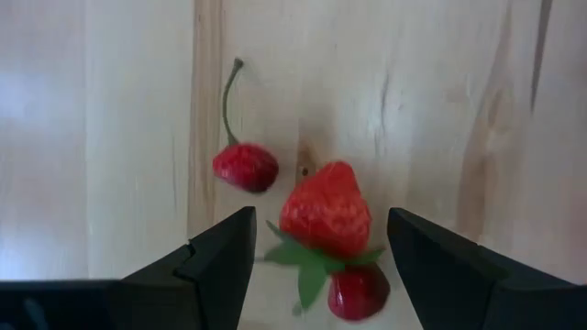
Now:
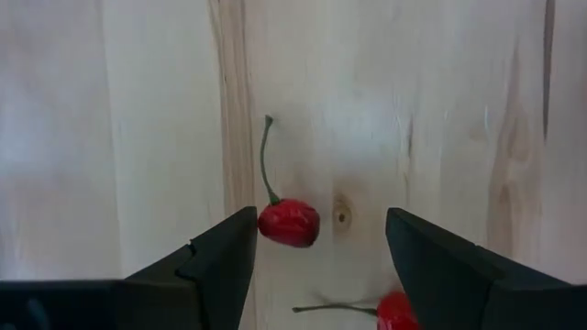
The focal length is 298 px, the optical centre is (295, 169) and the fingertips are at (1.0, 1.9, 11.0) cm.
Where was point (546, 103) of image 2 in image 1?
[536, 73]
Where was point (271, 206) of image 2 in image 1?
[230, 148]
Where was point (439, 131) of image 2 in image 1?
[417, 91]
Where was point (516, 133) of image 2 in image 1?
[499, 103]
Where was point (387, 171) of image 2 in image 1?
[357, 127]
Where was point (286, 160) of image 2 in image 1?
[252, 106]
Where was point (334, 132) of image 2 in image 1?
[304, 83]
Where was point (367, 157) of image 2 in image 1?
[337, 110]
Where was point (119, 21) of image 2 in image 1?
out of view
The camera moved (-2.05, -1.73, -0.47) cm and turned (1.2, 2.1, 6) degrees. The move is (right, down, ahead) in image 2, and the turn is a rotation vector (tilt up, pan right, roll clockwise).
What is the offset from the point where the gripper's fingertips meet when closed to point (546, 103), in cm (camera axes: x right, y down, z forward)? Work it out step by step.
In image 1: (536, 73)
Lens distortion: small
With the camera's turn undone = (536, 73) rotated by (-1.2, -2.1, -6) degrees = (506, 59)
Shift in y = 59 - 103 = -44 px
Pixels from centre = 59 - 169 = -110 px
Depth = (focal length * move down - pixels from centre * move ahead) / shift = (298 * (-1.73) - (-110) * (-0.47)) / (-44) = (-515.54 - 51.7) / (-44) = -567.24 / (-44) = 12.9 cm
Right of the camera = (x - centre x) * depth / focal length = (546 - 295) * 12.9 / 298 = 10.9 cm
Down from the camera = (y - centre y) * depth / focal length = (103 - 169) * 12.9 / 298 = -2.9 cm
From the fingertips = (right, down, depth) - fingertips = (10.9, -2.9, 12.9) - (1.0, 1.9, 11.0) = (9.9, -4.8, 1.9) cm
Would the fingertips close on that exact spot? no
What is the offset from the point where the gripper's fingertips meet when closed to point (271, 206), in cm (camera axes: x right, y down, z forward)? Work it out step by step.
In image 1: (230, 148)
Lens distortion: small
With the camera's turn undone = (230, 148) rotated by (-1.2, -2.1, -6) degrees = (217, 162)
Shift in x = 217 - 271 = -54 px
Pixels from centre = 217 - 295 = -78 px
Depth = (focal length * move right - pixels from centre * move ahead) / shift = (298 * (-2.05) - (-78) * (-0.47)) / (-54) = (-610.9 - 36.66) / (-54) = -647.56 / (-54) = 12.0 cm
Right of the camera = (x - centre x) * depth / focal length = (271 - 295) * 12.0 / 298 = -1.0 cm
Down from the camera = (y - centre y) * depth / focal length = (206 - 169) * 12.0 / 298 = 1.5 cm
From the fingertips = (right, down, depth) - fingertips = (-1.0, 1.5, 12.0) - (1.0, 1.9, 11.0) = (-2.0, -0.4, 1.0) cm
Would the fingertips close on that exact spot? maybe
